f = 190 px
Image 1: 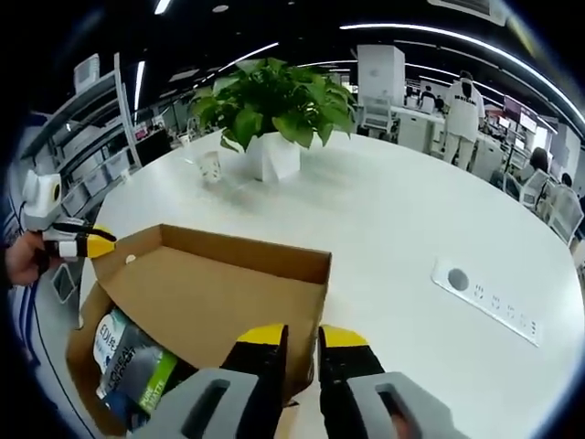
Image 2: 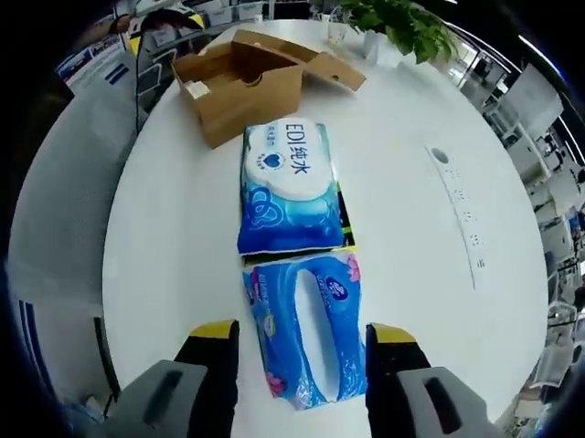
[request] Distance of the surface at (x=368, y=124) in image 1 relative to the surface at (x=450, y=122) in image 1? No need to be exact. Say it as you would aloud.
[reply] One hundred thirty-three centimetres.
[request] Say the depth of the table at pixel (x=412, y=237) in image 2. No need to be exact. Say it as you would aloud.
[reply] Twenty-two centimetres.
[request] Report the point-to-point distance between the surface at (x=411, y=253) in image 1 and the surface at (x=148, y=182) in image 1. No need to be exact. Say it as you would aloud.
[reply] Ninety-eight centimetres.
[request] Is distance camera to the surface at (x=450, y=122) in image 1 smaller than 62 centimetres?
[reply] No.
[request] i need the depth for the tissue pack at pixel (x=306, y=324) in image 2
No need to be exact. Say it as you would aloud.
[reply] Thirteen centimetres.
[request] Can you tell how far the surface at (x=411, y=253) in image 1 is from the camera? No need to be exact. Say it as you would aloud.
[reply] Twenty-seven centimetres.
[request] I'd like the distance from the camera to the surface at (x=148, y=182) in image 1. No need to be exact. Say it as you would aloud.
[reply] Sixty-four centimetres.
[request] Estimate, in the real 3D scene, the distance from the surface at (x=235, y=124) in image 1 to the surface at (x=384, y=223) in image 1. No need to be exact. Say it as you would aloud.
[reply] Thirty-one centimetres.
